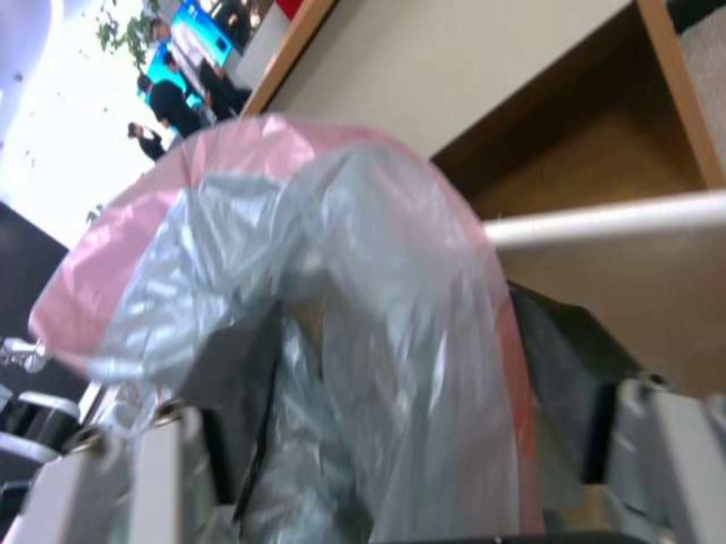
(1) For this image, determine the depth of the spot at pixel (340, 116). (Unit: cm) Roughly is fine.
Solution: Roughly 40 centimeters.
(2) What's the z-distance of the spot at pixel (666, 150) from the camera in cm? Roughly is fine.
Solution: Roughly 44 centimeters.
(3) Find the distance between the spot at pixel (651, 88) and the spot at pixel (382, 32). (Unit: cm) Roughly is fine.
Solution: Roughly 40 centimeters.
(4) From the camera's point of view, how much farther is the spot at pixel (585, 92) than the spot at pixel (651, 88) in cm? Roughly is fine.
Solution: Roughly 9 centimeters.
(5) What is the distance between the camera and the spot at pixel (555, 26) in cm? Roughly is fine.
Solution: Roughly 30 centimeters.
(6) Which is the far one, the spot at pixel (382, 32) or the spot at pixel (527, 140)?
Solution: The spot at pixel (527, 140).
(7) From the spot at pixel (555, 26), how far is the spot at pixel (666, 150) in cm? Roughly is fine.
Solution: Roughly 26 centimeters.
